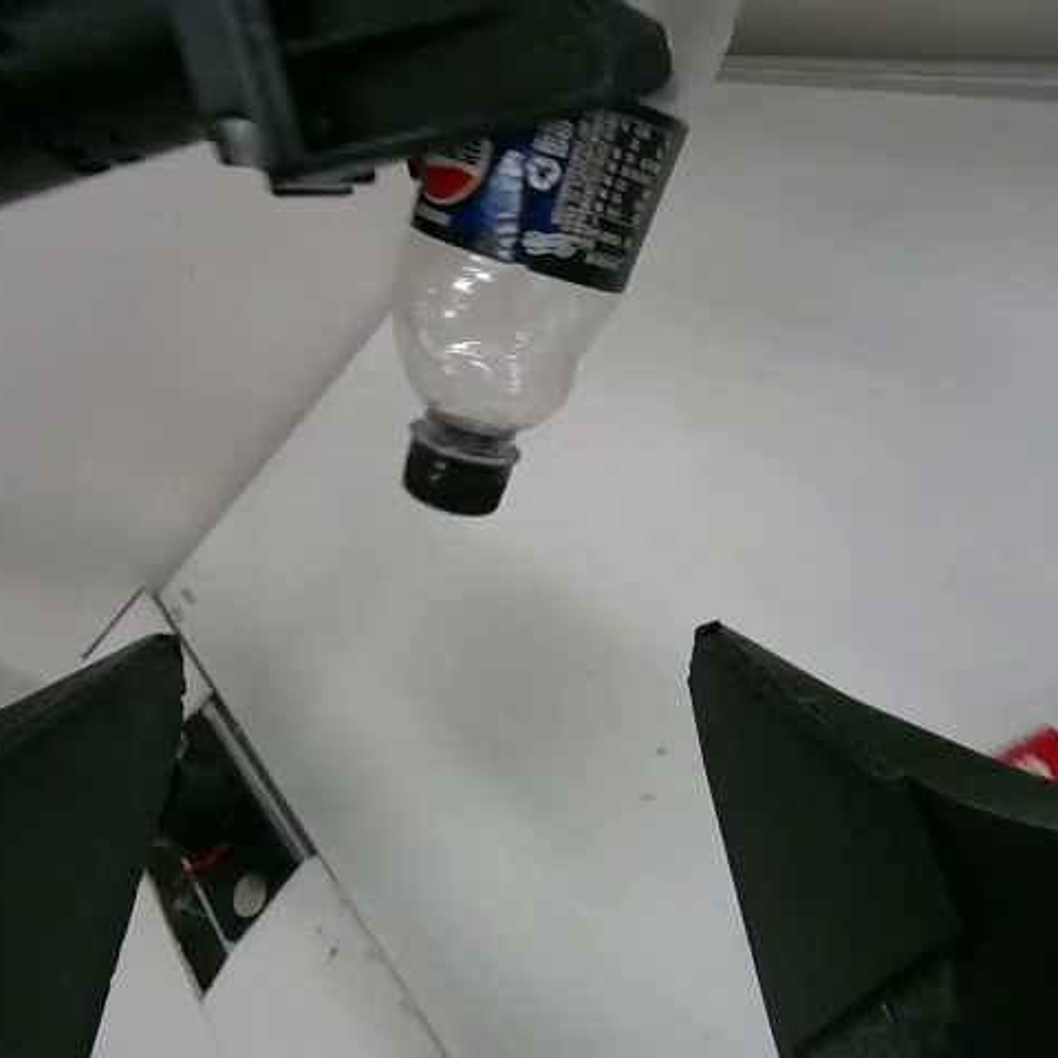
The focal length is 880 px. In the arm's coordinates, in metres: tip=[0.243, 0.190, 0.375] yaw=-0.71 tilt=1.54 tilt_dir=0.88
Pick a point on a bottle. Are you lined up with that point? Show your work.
Bottle: pixel (534, 219)
Where the gripper would land if it went straight down: (877, 987)
Offset right in the picture: about 0.030 m (measured in the arm's xy plane; from this camera angle, the point appears left of the landing spot)
Offset up in the picture: about 0.092 m
Picture right, in the arm's axes = (cos(yaw), sin(yaw)) = (cos(-0.71), sin(-0.71)) = (0.758, -0.652)
Picture up, in the arm's axes = (-sin(yaw), cos(yaw)) = (0.652, 0.758)
Move = offset right * picture right + offset up * picture up = 0.030 * (0.758, -0.652) + 0.092 * (0.652, 0.758) = (0.083, 0.050) m
New position = tip + move = (0.243, 0.190) + (0.083, 0.050) = (0.326, 0.240) m
Length of the move = sqrt(0.083^2 + 0.050^2) = 0.097 m
Lined up (within 0.02 m)? 0.097 >= 0.02, so no
